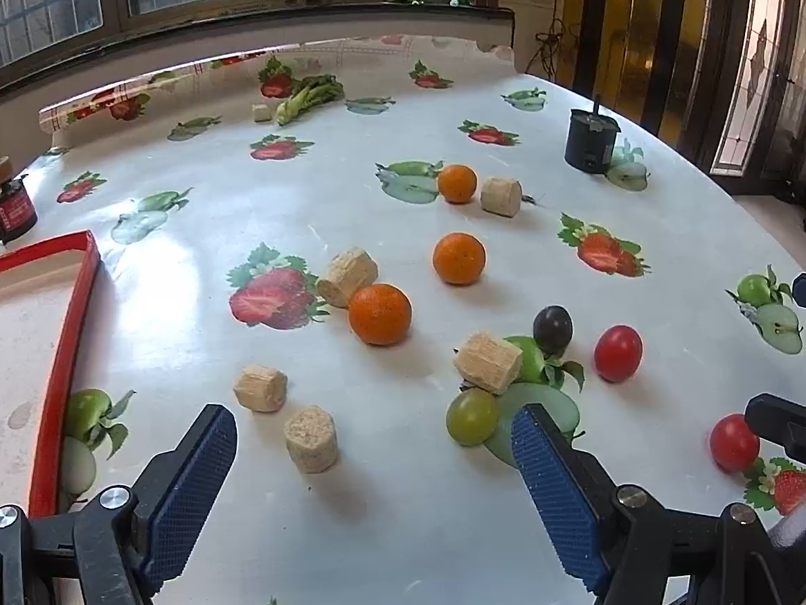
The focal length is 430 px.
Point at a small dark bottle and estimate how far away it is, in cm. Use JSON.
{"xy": [10, 203], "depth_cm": 34.6}
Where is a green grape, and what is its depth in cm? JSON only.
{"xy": [472, 415], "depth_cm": 19.3}
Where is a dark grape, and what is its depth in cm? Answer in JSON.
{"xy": [552, 326], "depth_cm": 23.5}
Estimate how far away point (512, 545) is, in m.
0.161
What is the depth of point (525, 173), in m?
0.429
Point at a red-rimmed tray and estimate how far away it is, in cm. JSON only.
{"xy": [69, 339], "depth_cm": 22.8}
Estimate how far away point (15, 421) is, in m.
0.195
